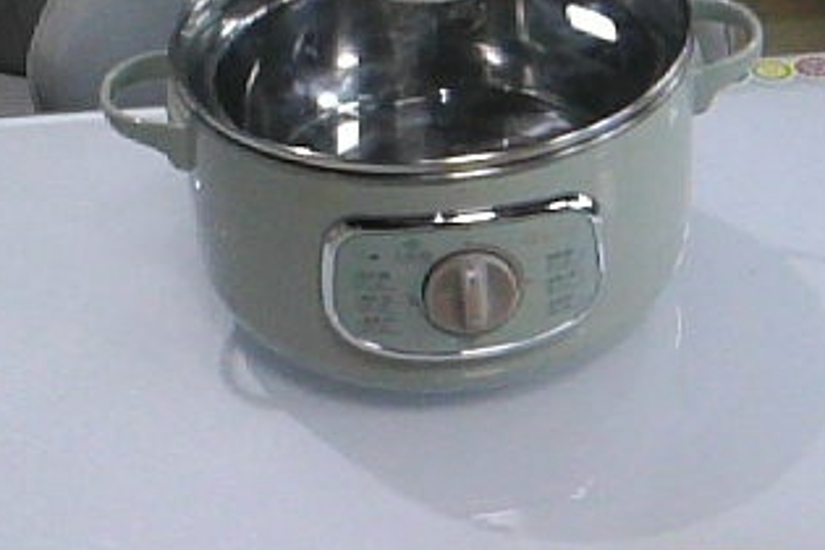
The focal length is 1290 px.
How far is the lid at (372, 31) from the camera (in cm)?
58.8
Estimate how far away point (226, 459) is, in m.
0.590
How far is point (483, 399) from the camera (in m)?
0.610
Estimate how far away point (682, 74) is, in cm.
55.7
